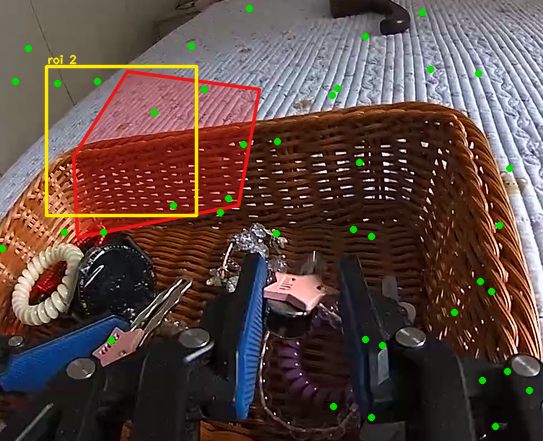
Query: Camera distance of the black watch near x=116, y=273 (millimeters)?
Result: About 176 mm from the camera.
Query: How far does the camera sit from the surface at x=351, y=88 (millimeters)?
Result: 356 mm, roughly.
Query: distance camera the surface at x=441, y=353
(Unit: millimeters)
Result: 75 mm.
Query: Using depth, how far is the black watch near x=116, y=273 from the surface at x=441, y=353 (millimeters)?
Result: The distance is about 152 mm.
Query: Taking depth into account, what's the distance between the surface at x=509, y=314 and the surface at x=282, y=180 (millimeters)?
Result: It comes to 146 mm.
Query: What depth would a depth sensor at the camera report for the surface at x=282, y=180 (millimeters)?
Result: Depth: 215 mm.
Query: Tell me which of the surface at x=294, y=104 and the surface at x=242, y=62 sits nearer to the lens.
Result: Looks like the surface at x=294, y=104.
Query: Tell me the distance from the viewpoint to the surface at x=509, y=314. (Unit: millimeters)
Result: Estimated at 92 mm.
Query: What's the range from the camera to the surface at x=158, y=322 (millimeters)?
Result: About 178 mm.
